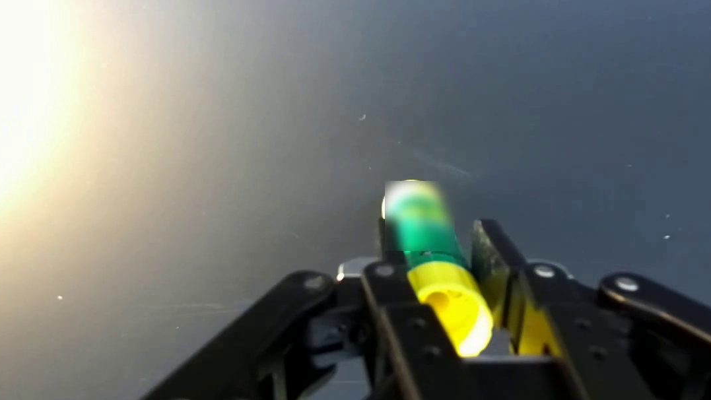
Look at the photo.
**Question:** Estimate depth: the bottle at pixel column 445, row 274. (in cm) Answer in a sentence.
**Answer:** Looking through the camera, the bottle at pixel column 445, row 274 is about 14.7 cm away.

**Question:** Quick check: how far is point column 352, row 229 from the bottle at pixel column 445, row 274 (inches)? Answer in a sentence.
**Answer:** A straight line from point column 352, row 229 to the bottle at pixel column 445, row 274 would be 5.9 in long.

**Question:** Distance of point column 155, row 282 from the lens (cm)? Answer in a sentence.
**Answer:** The camera sees point column 155, row 282 at a depth of 30.7 cm.

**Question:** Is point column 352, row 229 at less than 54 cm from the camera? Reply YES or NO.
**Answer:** YES

